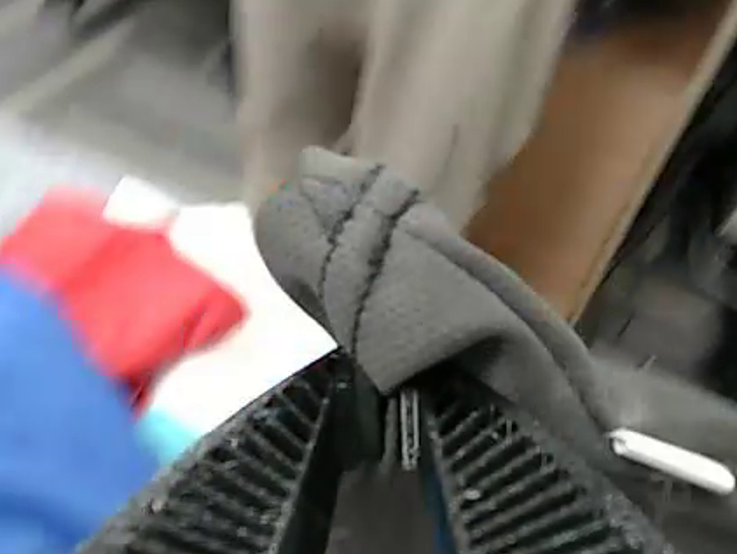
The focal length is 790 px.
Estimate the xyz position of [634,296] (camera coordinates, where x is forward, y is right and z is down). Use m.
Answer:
(1.553, 0.527, 0.038)

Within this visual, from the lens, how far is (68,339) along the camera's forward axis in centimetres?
51.3

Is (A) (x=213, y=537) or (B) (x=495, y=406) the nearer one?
(A) (x=213, y=537)

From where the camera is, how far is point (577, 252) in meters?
1.21

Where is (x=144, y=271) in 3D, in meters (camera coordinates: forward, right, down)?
(0.569, -0.157, -0.004)

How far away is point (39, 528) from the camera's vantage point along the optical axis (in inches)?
17.12

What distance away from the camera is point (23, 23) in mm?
2027

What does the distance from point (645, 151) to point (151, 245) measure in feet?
2.37

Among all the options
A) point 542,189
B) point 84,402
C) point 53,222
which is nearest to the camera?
point 84,402

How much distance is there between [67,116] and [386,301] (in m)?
1.81

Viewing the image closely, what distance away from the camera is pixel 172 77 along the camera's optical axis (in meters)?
1.91

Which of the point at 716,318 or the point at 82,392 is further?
the point at 716,318

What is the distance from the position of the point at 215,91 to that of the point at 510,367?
1.86m

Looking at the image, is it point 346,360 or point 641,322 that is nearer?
point 346,360

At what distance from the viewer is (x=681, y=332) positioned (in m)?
1.50

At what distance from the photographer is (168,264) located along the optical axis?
575 mm

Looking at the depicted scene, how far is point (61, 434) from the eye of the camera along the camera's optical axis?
18.38 inches

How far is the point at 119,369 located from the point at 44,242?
0.435ft

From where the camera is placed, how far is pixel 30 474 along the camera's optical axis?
0.45 meters

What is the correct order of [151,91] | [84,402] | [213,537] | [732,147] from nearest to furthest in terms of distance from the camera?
[213,537]
[84,402]
[732,147]
[151,91]

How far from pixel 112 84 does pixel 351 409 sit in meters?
1.91

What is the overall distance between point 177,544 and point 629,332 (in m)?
1.49

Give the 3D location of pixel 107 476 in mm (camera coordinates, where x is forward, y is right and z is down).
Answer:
(454, -142, 108)
